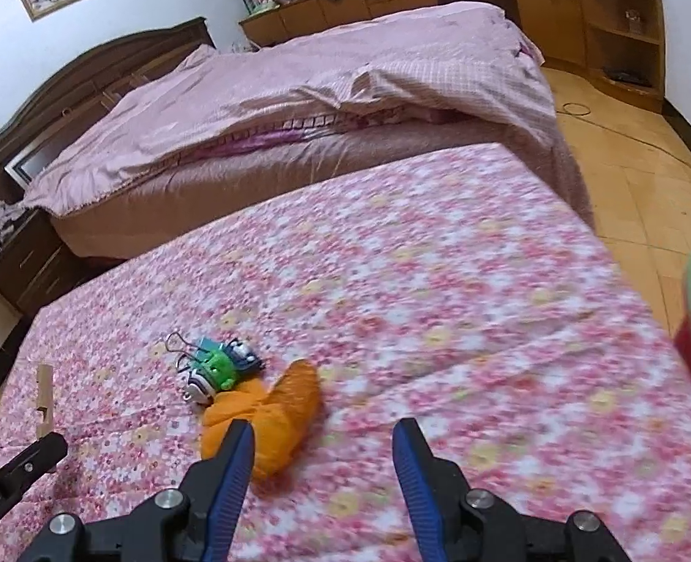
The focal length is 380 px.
**Find out if the spot at pixel [537, 407] is farther than 30 centimetres from the camera
True or false?**
False

**How far away from the viewer does the spot at pixel [479, 373] sit, in cm? Digits only.**
16.3

**Would you say the spot at pixel [319, 261] is behind the spot at pixel [526, 520], depth-wise, from the camera's view? True or false?**
True

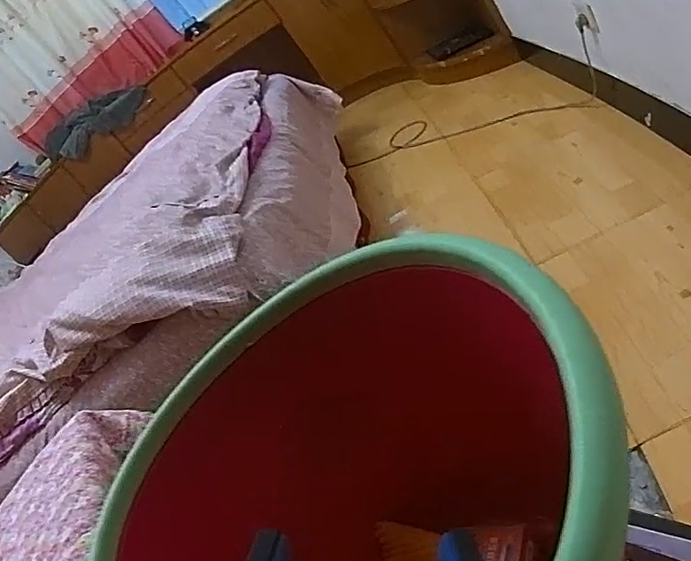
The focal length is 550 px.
**Find out if the spot at pixel [587, 121] is farther than 300 centimetres from the camera
True or false?**
False

**How far away from the viewer does the spot at pixel [0, 226] sit, in cm? Digits only.**
310.7

**Would you say the spot at pixel [39, 7] is behind the spot at pixel [615, 139], depth-wise, from the camera's view? True or false?**
True

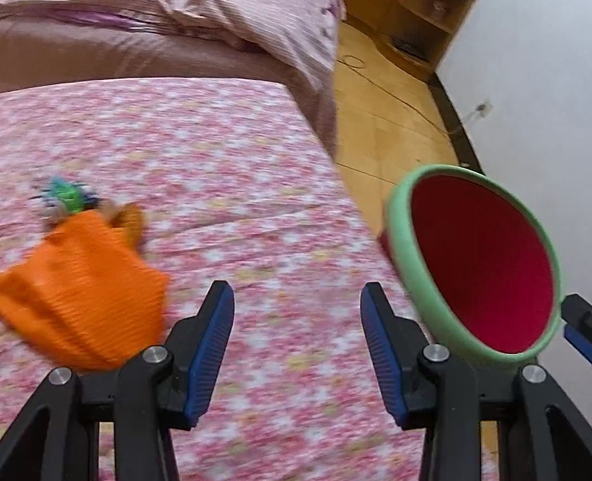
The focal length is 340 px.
**Find out if the spot at pixel [520, 284] is farther than 50 centimetres from the camera
True or false?**
False

**How far away from the viewer does the spot at pixel [187, 90] sit, in cm? Digits only.**
33.6

**Would you say the spot at pixel [570, 112] is behind the spot at pixel [349, 91], depth-wise, from the camera's view? True or false?**
False

